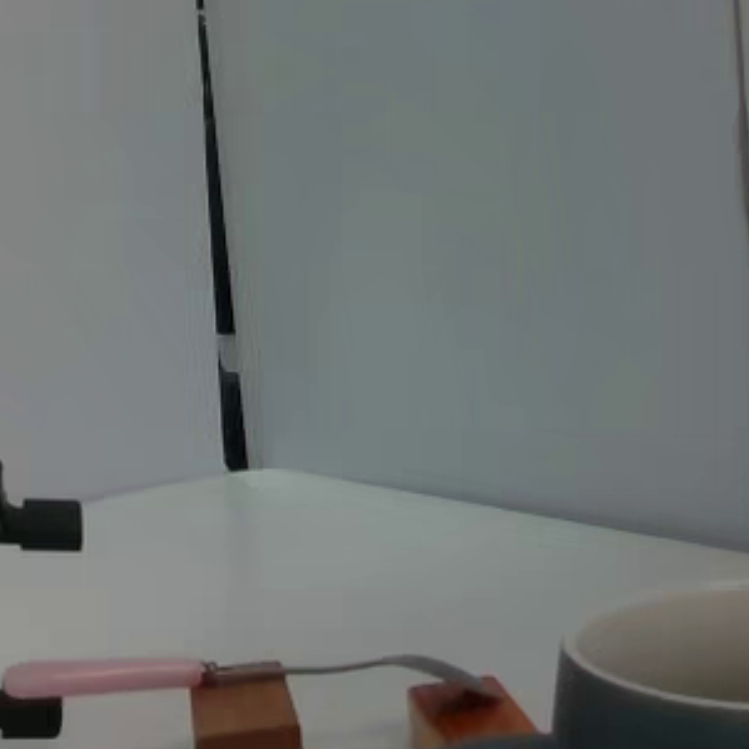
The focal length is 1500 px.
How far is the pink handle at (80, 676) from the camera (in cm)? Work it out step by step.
Real span ≈ 6.2 cm
Edge pixels: (3, 681), (203, 670)
Span in pixels = √((203 - 3)² + (681 - 670)²) = 200 px
Distance = focal length · real span / span in pixels = 1500 · 6.2 / 200 = 46.5 cm
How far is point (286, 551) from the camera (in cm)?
75.3
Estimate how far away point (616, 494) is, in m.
0.750
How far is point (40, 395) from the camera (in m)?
0.903
